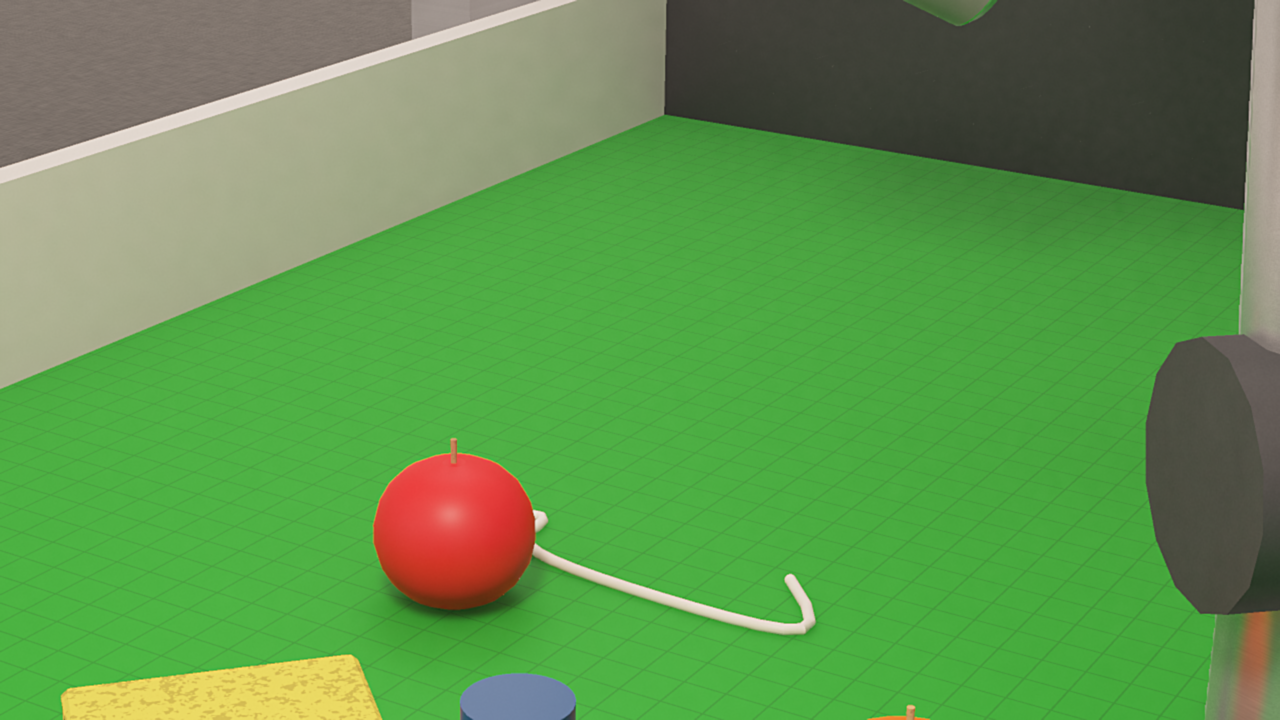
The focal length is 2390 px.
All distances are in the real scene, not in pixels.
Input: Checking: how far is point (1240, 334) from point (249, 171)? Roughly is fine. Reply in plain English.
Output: Measured in 3D, the distance from point (1240, 334) to point (249, 171) is 76 cm.
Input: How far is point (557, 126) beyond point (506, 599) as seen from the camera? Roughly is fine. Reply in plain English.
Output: Behind point (506, 599), at a greater camera distance, sits point (557, 126), by 64 cm.
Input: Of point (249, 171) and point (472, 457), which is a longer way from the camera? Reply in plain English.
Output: Between point (249, 171) and point (472, 457), the more distant from the lens is point (249, 171).
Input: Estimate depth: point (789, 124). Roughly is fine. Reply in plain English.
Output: Seen from the camera, point (789, 124) lies at a depth of 171 cm.
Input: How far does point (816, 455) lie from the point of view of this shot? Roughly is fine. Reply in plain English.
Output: Point (816, 455) lies at roughly 116 cm from the camera.
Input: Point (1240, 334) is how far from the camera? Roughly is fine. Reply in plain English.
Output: The depth of point (1240, 334) is 73 cm.
